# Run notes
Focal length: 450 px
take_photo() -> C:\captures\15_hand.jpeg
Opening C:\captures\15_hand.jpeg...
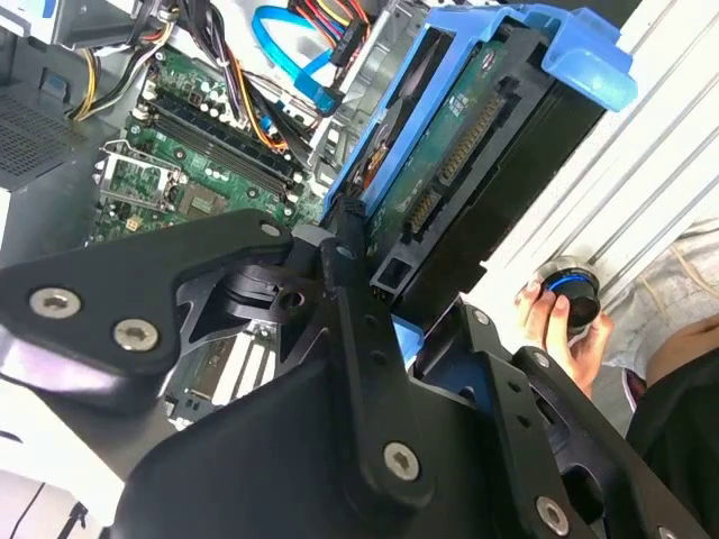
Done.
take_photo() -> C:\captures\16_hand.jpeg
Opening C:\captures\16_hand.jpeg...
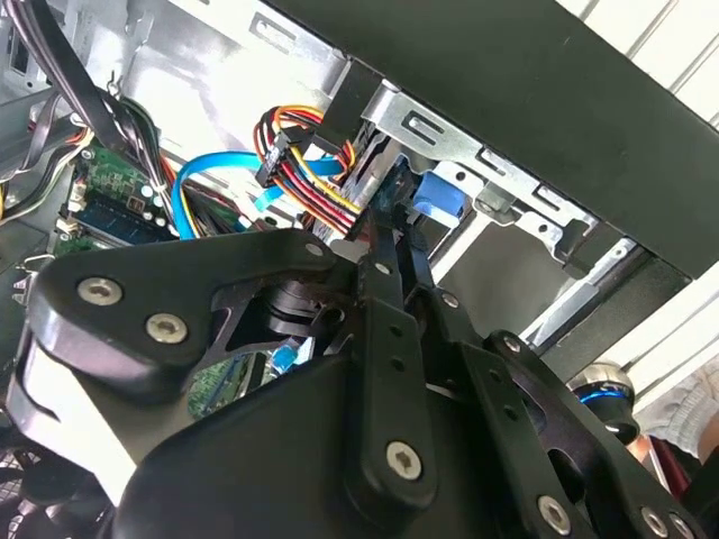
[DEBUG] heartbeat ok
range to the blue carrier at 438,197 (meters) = 0.149
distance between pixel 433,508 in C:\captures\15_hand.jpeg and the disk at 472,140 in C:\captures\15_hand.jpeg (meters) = 0.081
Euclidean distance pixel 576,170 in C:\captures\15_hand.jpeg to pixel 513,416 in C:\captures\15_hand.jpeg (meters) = 0.419
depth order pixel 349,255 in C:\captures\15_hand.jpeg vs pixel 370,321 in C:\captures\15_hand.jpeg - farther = pixel 349,255 in C:\captures\15_hand.jpeg
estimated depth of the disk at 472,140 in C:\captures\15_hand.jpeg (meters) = 0.109
